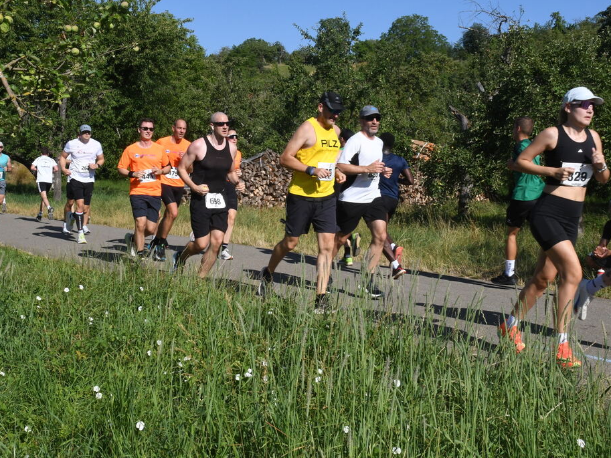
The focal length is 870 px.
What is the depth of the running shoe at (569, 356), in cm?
518.0
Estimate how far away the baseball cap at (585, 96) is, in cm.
501.0
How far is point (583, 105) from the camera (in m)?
4.964
